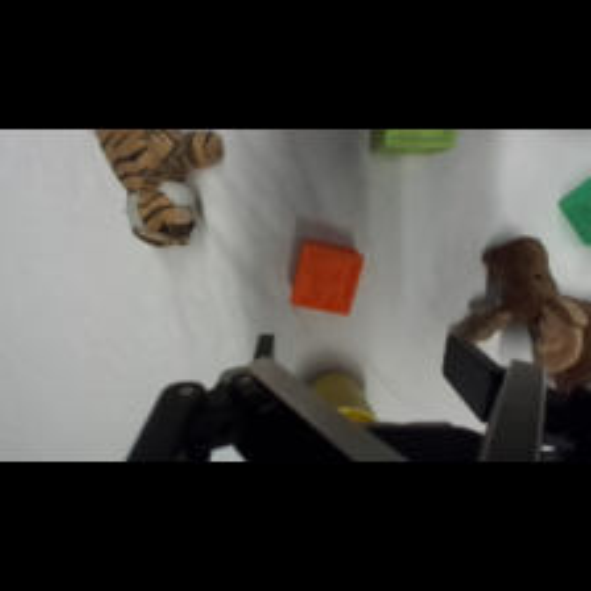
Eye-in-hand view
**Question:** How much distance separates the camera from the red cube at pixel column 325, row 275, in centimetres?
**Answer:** 28.4 cm

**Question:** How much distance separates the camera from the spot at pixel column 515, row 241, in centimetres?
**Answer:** 29.3 cm

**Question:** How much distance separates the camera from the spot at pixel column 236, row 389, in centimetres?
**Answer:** 10.3 cm

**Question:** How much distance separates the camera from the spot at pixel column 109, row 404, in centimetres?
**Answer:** 38.1 cm

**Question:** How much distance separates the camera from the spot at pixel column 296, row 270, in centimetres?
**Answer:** 28.3 cm

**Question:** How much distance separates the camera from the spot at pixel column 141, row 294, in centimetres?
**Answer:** 34.1 cm

